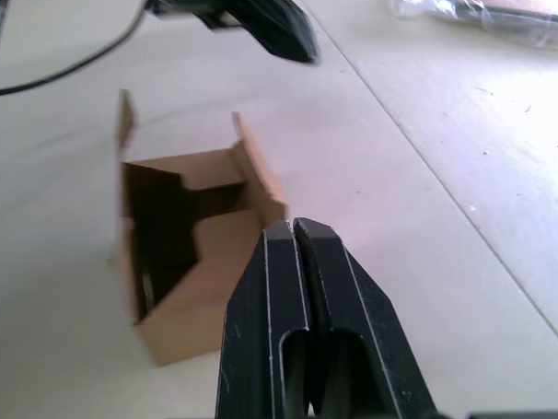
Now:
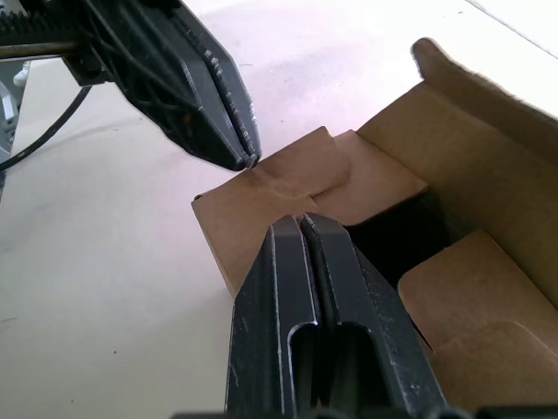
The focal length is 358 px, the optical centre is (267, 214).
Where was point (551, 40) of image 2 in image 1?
[394, 101]
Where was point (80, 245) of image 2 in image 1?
[40, 205]
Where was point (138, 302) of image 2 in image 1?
[77, 244]
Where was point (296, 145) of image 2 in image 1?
[181, 156]
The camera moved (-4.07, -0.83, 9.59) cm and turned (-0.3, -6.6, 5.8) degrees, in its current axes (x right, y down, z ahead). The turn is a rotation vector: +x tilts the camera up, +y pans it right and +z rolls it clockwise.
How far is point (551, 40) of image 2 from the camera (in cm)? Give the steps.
Match in image 1: (394, 101)
Lens distortion: too large to triangulate
Depth by eye ≈ 24.0 cm
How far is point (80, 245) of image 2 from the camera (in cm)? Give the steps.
Match in image 1: (40, 205)
Lens distortion: small
Without the rotation = (40, 205) rotated by (0.3, 6.6, -5.8) degrees = (94, 223)
Shift in y = 223 - 245 = -22 px
Pixels from centre = 223 - 214 = 9 px
Depth = (focal length * move down - pixels from centre * move ahead) / shift = (358 * (-0.83) - 9 * 9.59) / (-22) = (-297.14 - 86.31) / (-22) = -383.45 / (-22) = 17.4 cm
